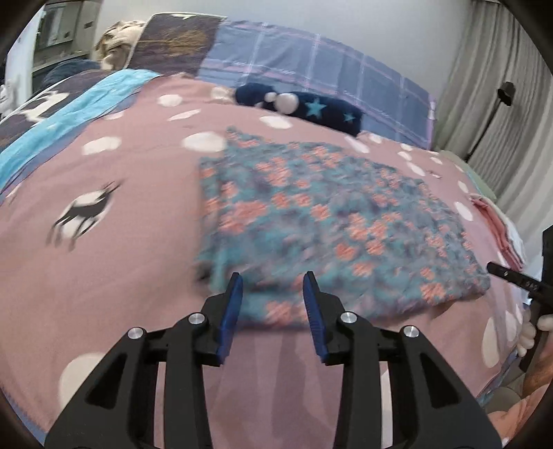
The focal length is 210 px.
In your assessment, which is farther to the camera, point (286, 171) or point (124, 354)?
point (286, 171)

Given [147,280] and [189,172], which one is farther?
[189,172]

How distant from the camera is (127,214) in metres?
0.159

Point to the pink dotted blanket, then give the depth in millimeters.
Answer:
(121, 259), 128 millimeters

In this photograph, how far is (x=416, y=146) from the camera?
1.064 meters

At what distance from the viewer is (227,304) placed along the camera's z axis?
0.086 meters

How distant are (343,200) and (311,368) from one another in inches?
6.83

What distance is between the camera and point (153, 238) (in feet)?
0.486

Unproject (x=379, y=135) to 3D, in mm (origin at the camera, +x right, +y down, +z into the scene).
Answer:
(585, -498, 1004)

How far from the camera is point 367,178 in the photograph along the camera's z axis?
0.304 m

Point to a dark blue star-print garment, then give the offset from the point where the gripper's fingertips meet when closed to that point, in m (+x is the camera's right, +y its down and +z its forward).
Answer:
[311, 107], offset (0.098, -0.341, 0.360)

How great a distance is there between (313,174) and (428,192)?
31.2 centimetres

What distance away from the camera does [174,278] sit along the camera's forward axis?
0.428 ft

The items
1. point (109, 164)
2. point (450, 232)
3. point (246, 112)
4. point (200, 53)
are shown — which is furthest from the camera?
point (200, 53)

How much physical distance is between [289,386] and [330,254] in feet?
0.337

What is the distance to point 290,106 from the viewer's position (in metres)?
0.500

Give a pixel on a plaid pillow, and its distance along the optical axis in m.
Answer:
(311, 66), 0.877 m

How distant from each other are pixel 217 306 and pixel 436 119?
5.602ft

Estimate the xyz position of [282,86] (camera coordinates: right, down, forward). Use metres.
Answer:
(0.040, -0.674, 0.883)

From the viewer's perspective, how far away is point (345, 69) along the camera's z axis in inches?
35.47
